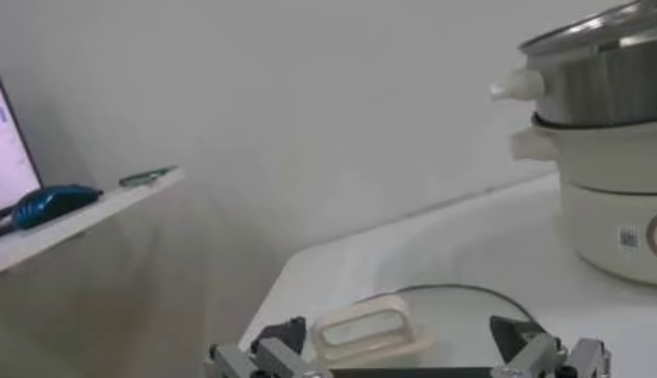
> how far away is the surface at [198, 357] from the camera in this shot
937 mm
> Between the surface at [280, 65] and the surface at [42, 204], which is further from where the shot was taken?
The surface at [280, 65]
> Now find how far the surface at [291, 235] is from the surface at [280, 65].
288 mm
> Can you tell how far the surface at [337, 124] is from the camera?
763 mm
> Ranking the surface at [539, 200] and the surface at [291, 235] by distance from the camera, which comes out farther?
The surface at [291, 235]
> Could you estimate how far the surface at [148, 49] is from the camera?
790 mm
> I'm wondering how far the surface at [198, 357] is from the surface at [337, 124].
551 mm
